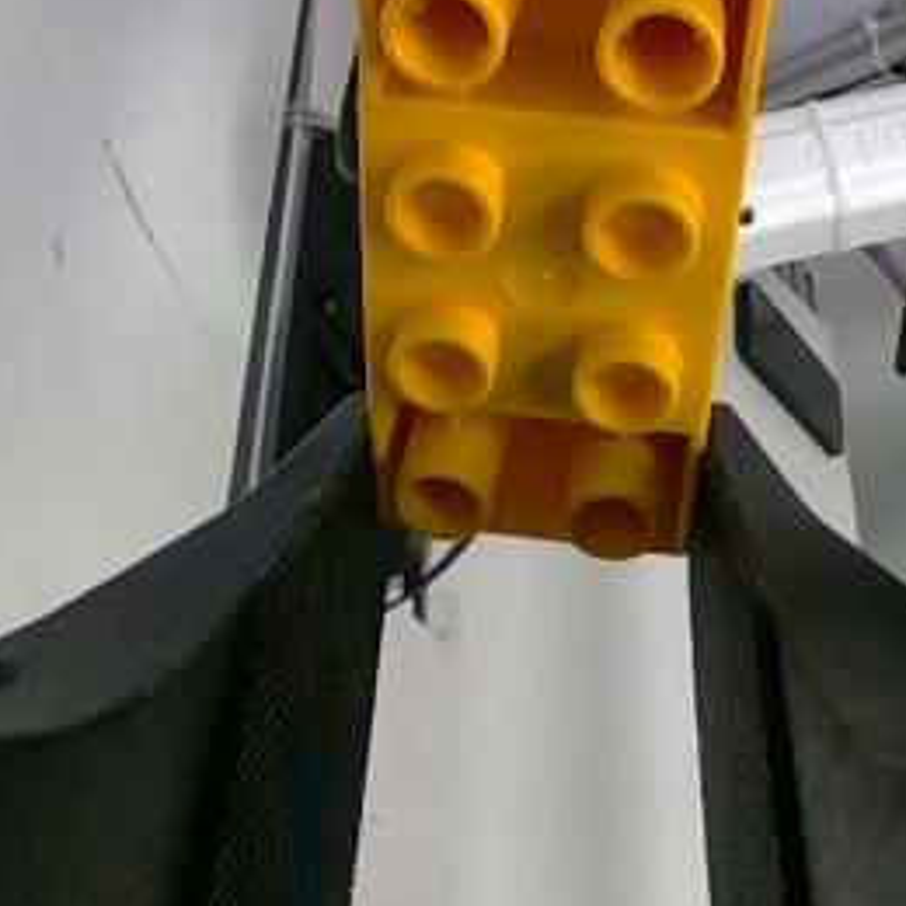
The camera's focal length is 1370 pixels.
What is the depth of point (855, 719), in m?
0.07
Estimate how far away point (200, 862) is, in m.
0.07
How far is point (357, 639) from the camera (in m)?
0.12
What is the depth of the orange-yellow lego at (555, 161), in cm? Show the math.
Real size ≈ 3.1 cm
Edges: (361, 141), (742, 182)
Size in the image = √((742 - 361)² + (182 - 141)²) = 383 px
Depth = focal length × real size / size in the image = 1370 × 3.1 / 383 = 11.1 cm
